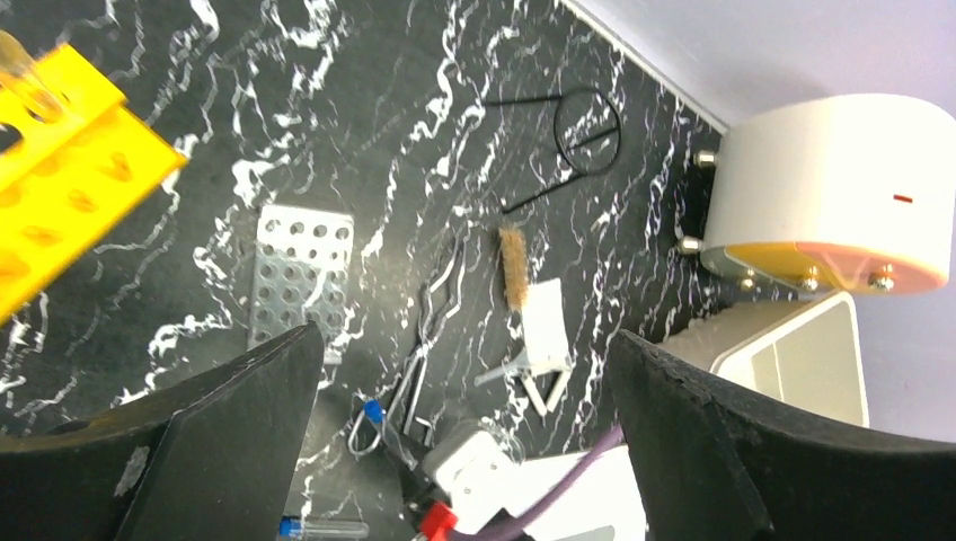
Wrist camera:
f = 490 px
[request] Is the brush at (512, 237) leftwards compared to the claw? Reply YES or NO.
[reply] NO
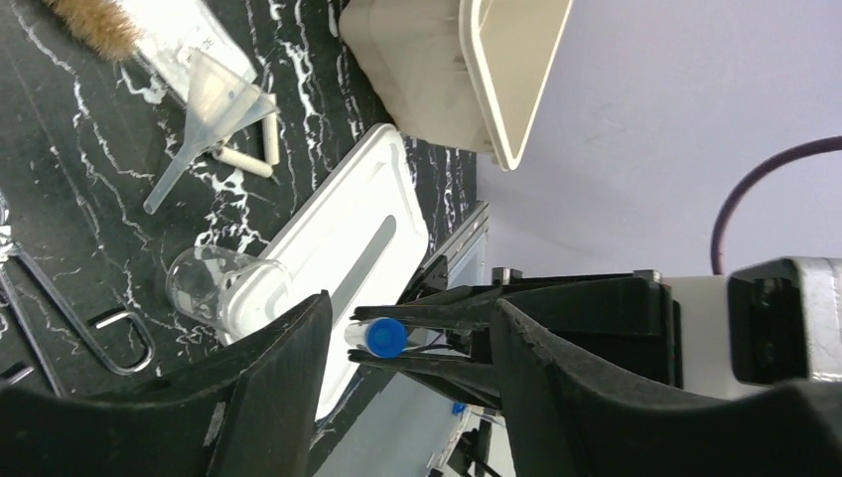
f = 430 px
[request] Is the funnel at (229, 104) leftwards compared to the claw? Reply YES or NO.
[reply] YES
